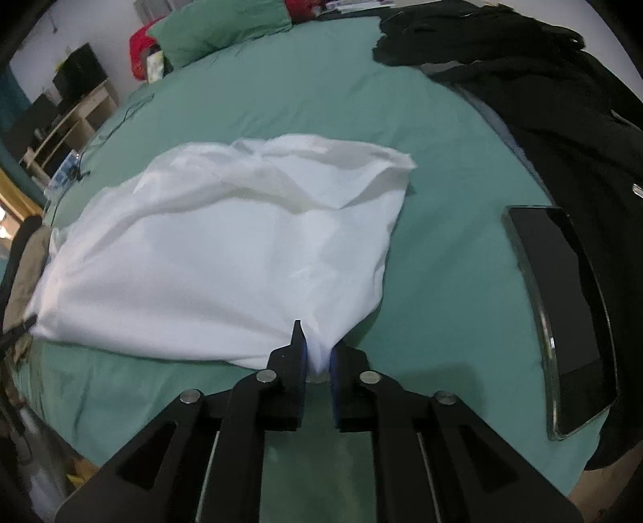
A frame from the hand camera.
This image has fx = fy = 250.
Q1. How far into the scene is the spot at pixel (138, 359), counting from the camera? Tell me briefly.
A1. The distance between the lens and the spot at pixel (138, 359) is 142 millimeters.

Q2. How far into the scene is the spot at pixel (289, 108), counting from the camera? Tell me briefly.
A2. The distance between the lens and the spot at pixel (289, 108) is 242 millimeters.

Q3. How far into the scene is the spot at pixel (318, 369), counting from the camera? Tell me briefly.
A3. The distance between the lens and the spot at pixel (318, 369) is 107 millimeters.

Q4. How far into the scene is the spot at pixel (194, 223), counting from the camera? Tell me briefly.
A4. The distance between the lens and the spot at pixel (194, 223) is 184 millimeters.

